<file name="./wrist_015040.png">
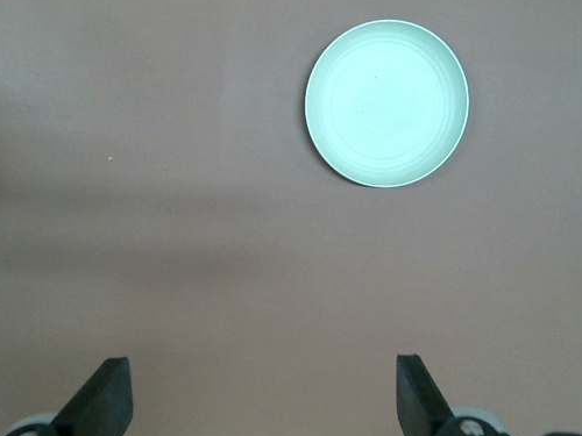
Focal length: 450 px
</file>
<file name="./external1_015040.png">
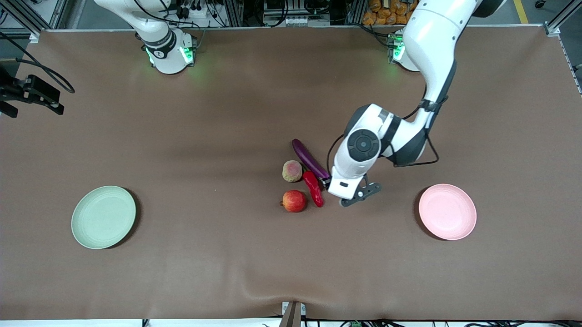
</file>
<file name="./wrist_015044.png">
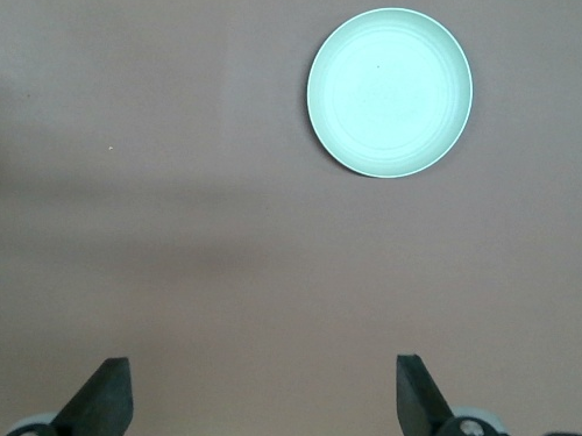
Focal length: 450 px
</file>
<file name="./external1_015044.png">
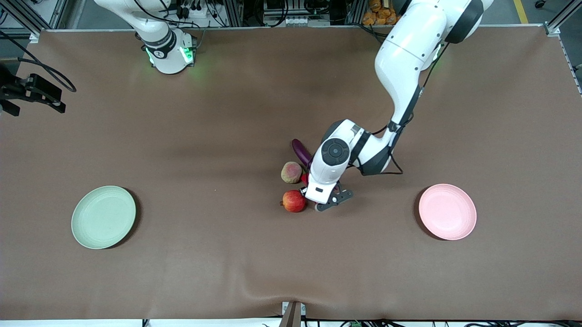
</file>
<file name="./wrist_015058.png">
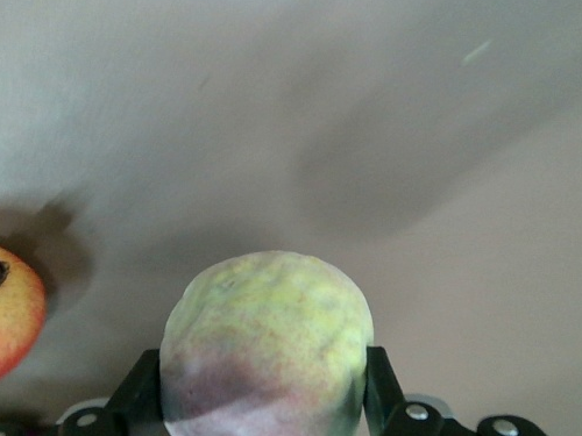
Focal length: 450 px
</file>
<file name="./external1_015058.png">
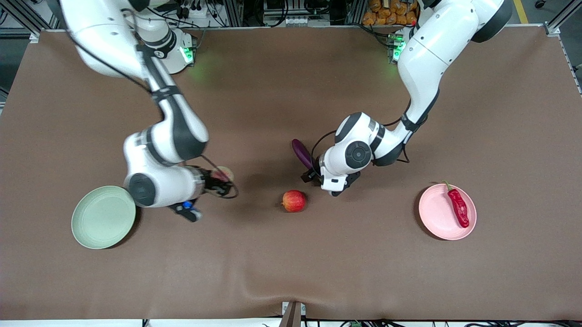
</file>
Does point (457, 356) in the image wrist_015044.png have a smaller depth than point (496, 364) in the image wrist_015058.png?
no

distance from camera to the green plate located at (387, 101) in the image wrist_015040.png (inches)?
24.5 inches

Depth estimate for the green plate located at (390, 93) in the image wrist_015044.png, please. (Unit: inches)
24.3 inches

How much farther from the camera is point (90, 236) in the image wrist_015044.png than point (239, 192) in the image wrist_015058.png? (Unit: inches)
16.3 inches

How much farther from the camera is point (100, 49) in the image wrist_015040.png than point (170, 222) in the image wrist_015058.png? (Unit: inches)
14.3 inches

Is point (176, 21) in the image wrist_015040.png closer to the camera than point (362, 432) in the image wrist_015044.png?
yes

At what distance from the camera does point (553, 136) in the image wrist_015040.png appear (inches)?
24.9 inches

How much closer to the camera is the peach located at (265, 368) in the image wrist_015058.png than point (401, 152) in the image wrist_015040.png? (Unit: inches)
19.7 inches

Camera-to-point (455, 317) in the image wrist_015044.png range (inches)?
26.6 inches

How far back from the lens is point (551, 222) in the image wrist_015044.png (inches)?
25.7 inches

